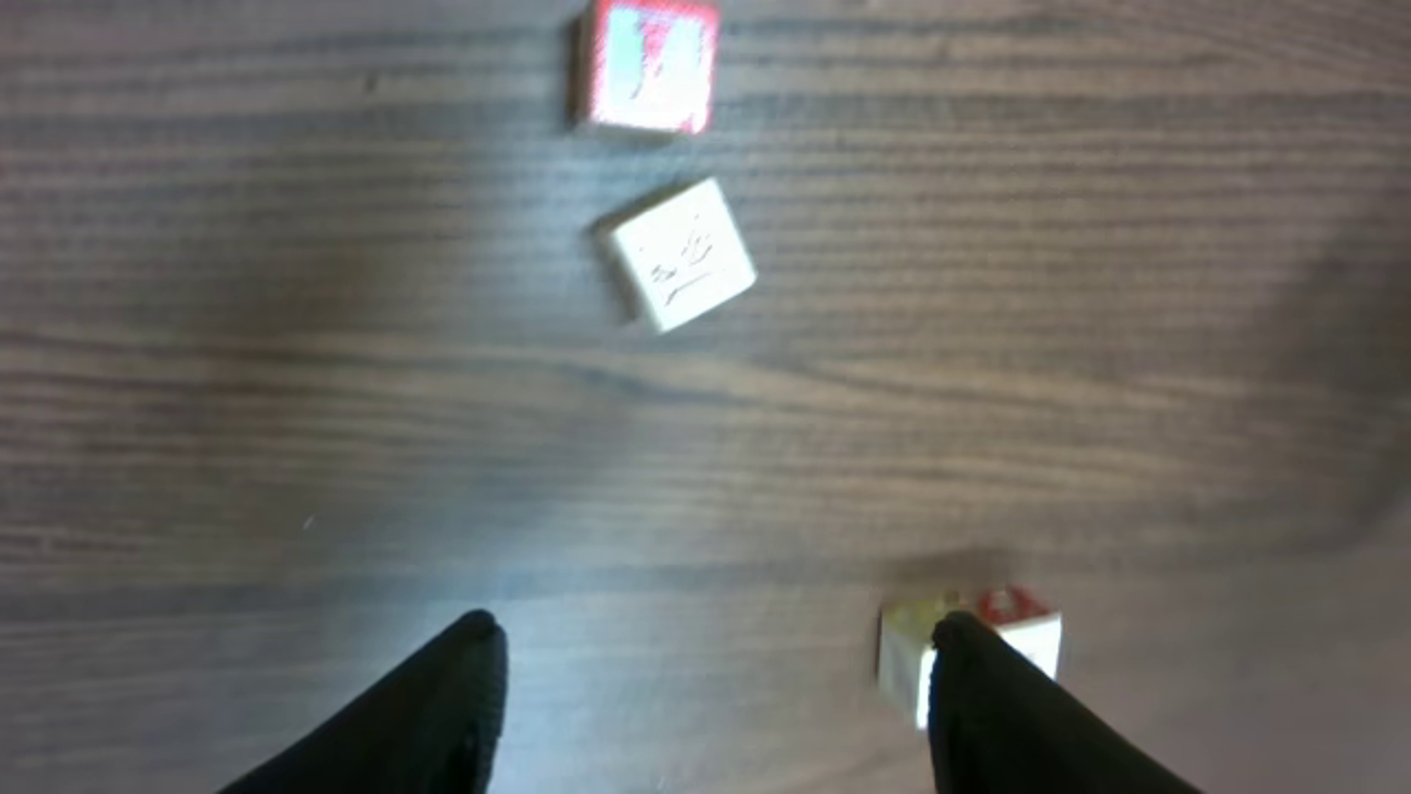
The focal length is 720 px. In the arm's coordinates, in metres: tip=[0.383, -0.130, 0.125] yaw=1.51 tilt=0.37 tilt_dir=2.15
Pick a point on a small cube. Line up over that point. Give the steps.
Small cube: pixel (677, 245)
Spot straight below the gripper: (573, 411)
Gap right in the picture: about 0.024 m
Gap up in the picture: about 0.050 m
Picture right, in the arm's axes = (cos(yaw), sin(yaw)) = (cos(1.51), sin(1.51)) = (0.061, 0.998)
Picture up, in the arm's axes = (-sin(yaw), cos(yaw)) = (-0.998, 0.061)
Move = gap right * picture right + gap up * picture up = 0.024 * (0.061, 0.998) + 0.050 * (-0.998, 0.061) = (-0.048, 0.027) m
Target = tip + move = (0.383, -0.130) + (-0.048, 0.027) = (0.335, -0.103) m
Length of the move = sqrt((-0.048)^2 + 0.027^2) = 0.055 m
Lined up already (within 0.02 m)? 0.055 >= 0.02, so no
